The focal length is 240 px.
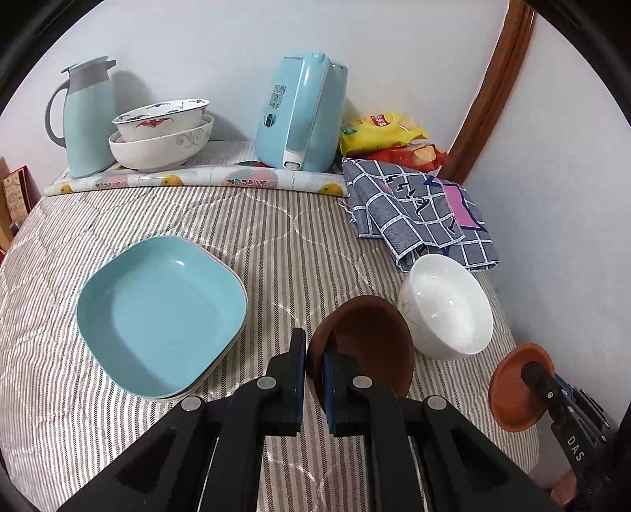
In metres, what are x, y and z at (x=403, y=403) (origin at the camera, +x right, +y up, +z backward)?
(0.031, -0.044, -0.070)

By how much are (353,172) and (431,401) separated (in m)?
0.323

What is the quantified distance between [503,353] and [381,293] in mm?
226

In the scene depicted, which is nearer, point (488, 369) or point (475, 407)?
point (475, 407)

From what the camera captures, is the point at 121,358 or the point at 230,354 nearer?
the point at 121,358

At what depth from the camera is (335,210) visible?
0.354m

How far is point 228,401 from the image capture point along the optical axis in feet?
0.232

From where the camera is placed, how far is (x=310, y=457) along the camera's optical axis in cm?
15.9

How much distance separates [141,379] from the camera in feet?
0.465

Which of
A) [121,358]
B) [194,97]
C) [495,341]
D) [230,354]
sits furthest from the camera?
[194,97]

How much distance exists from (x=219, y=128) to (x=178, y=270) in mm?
375

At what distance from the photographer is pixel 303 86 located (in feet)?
0.772

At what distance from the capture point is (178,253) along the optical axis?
0.219m

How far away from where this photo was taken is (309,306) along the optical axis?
248 millimetres

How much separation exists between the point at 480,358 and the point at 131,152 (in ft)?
1.881

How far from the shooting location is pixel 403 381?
11.6 centimetres

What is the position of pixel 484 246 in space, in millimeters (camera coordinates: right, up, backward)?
(297, 46, -337)

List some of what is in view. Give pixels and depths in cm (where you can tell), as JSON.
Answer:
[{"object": "blue thermos jug", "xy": [85, 118]}, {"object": "folded checked cloth", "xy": [418, 209], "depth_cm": 34.3}, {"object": "dark brown bowl", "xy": [371, 343], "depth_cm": 13.2}, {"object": "blue kettle", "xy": [304, 114], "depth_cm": 25.6}, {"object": "fruit-print mat", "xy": [197, 181], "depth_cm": 31.3}]
